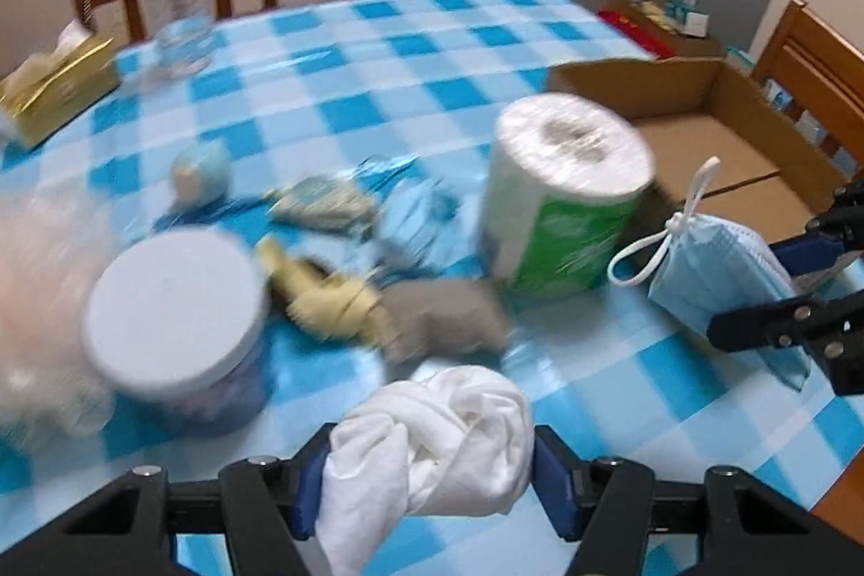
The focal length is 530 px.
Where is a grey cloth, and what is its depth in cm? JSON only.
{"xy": [438, 315], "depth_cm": 30.6}
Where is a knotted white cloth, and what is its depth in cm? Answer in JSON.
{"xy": [446, 443], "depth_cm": 13.2}
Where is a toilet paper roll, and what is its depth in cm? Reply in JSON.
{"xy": [569, 171], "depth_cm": 28.6}
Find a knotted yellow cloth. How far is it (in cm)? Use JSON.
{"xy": [336, 305], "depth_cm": 30.9}
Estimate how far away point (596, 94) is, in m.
0.441
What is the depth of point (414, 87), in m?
0.498
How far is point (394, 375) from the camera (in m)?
0.314
